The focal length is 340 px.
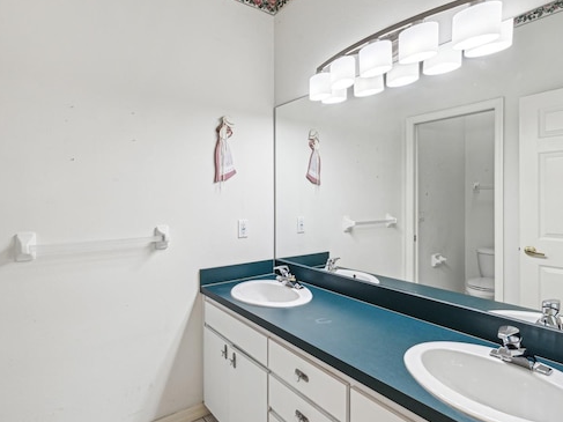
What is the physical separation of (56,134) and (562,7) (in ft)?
6.63

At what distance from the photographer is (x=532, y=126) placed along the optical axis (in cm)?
119

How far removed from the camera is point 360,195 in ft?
5.91

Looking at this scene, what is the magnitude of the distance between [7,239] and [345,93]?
1765 mm

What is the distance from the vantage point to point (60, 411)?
1539mm

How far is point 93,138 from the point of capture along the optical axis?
1.61 meters

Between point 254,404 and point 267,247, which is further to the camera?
point 267,247

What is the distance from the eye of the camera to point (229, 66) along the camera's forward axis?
82.2 inches

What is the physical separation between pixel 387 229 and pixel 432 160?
0.38 meters

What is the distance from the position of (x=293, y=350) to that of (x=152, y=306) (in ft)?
2.94

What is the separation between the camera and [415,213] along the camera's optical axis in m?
1.55

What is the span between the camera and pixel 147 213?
1765 mm

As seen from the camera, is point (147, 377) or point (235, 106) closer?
point (147, 377)

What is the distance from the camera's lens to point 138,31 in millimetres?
1746

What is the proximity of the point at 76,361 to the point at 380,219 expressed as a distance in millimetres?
1639

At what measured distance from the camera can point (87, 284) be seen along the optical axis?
1596 millimetres

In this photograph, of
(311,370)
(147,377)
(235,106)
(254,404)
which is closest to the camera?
(311,370)

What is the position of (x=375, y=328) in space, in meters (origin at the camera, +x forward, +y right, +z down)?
(1.35, 0.37, 0.47)

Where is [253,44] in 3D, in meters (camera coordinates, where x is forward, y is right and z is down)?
(2.21, -0.18, -1.09)

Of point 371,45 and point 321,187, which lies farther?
point 321,187

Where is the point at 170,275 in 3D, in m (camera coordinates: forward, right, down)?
(1.85, -0.62, 0.36)

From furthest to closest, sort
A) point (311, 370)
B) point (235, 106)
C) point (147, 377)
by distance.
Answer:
point (235, 106) → point (147, 377) → point (311, 370)

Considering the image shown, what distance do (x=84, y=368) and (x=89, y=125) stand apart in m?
1.19
